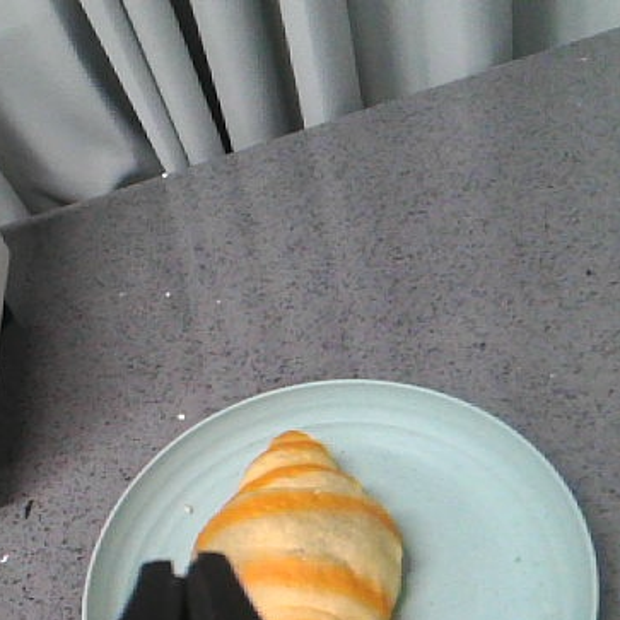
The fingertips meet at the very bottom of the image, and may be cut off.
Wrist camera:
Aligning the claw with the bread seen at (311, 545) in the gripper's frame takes 4.8 centimetres to the right and 9.5 centimetres down.
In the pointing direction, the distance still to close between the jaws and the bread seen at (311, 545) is 17.7 centimetres.
